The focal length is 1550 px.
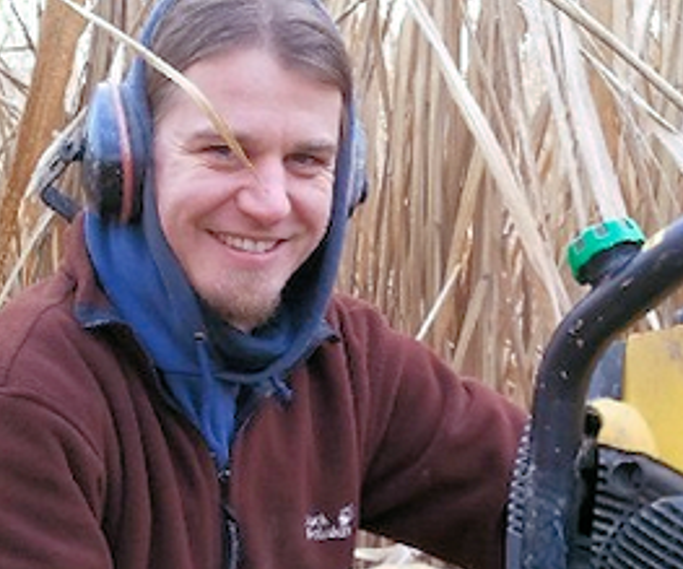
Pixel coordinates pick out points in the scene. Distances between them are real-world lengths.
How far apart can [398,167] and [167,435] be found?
22.7 inches

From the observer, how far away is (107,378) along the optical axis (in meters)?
1.15

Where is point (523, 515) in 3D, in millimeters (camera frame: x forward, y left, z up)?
(934, -111, -141)

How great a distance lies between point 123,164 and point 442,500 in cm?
43

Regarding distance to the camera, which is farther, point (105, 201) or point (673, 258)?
point (105, 201)

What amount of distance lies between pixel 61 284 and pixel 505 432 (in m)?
0.42

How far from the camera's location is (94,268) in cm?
120

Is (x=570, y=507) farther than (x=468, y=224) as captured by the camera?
No

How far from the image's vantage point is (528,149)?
5.00ft

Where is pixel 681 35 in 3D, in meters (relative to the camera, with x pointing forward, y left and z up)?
(1.57, -0.34, 0.25)

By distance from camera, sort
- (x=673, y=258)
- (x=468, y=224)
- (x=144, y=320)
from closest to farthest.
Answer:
(x=673, y=258) < (x=144, y=320) < (x=468, y=224)

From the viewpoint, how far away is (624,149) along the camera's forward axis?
1547mm

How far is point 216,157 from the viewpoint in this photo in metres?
1.19

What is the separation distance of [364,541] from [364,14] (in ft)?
2.02

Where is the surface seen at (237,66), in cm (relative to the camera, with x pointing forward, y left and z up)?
(118, 8, 16)

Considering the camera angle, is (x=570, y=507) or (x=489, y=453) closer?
(x=570, y=507)

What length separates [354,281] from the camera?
1.73 metres

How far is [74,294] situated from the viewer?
1.19 meters

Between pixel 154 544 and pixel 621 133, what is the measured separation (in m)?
0.65

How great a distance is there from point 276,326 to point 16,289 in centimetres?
45

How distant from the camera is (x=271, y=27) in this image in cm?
119

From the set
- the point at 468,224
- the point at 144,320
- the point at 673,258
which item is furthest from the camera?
the point at 468,224

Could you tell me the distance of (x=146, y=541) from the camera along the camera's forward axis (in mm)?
1141
